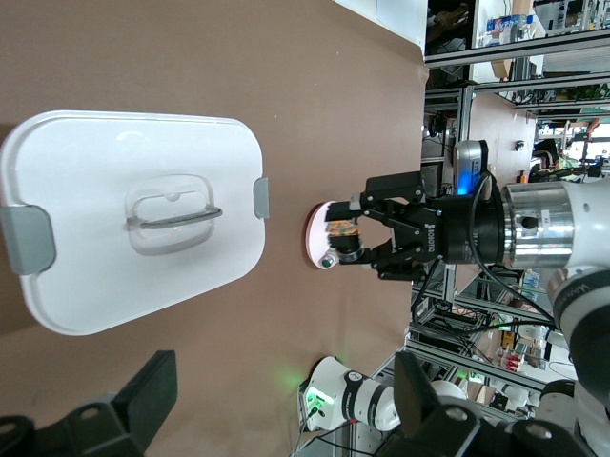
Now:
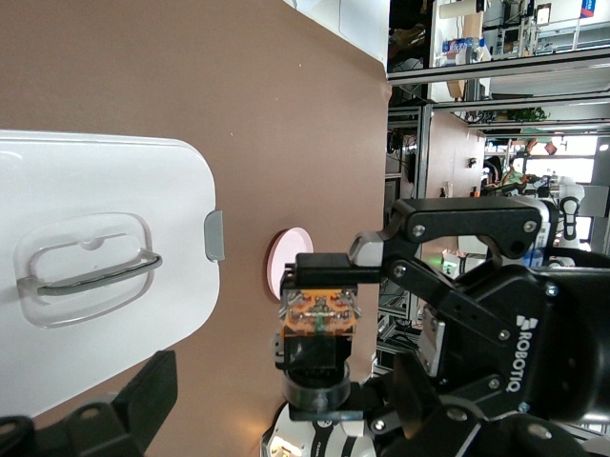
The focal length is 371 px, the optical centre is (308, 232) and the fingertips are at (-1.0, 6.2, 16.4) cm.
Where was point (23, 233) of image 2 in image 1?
[129, 186]
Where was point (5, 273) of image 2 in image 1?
[119, 213]
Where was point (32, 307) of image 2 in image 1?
[135, 239]
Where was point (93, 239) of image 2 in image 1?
[174, 193]
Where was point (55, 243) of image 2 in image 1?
[149, 194]
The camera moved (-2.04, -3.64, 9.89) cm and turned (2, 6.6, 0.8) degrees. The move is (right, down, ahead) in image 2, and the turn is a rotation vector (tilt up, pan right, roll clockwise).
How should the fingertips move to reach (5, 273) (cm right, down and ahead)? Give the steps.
In image 1: (119, 213)
Lens distortion: small
Corrected for the turn = (119, 213) rotated by (-2, -6.6, -0.8) degrees = (62, 228)
Disparity in x = 62 - 5 = 57 px
Pixels from centre = 62 - 308 = -246 px
Depth = (focal length × move right - pixels from centre × move ahead) / disparity = (371 × (-2.04) - (-246) × 9.89) / 57 = (-756.84 - (-2432.94)) / 57 = 1676.1 / 57 = 29.4 cm
Right of the camera ≈ -24.3 cm
Down from the camera ≈ 3.3 cm
From the fingertips = (right, down, depth) - fingertips = (-24.3, 3.3, 29.4) - (-1.0, 6.2, 16.4) = (-23.3, -2.9, 13.0) cm
Is that point where the fingertips would close? no
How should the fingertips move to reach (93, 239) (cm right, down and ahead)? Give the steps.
In image 1: (174, 193)
Lens distortion: small
Corrected for the turn = (174, 193) rotated by (-2, -6.6, -0.8) degrees = (123, 207)
Disparity in y = 207 - 239 = -32 px
Pixels from centre = 207 - 232 = -25 px
Depth = (focal length × move down - pixels from centre × move ahead) / disparity = (371 × (-3.64) - (-25) × 9.89) / (-32) = (-1350.44 - (-247.25)) / (-32) = -1103.19 / (-32) = 34.5 cm
Right of the camera ≈ -20.2 cm
Down from the camera ≈ 0.6 cm
From the fingertips = (right, down, depth) - fingertips = (-20.2, 0.6, 34.5) - (-1.0, 6.2, 16.4) = (-19.2, -5.6, 18.1) cm
Is that point where the fingertips would close? no
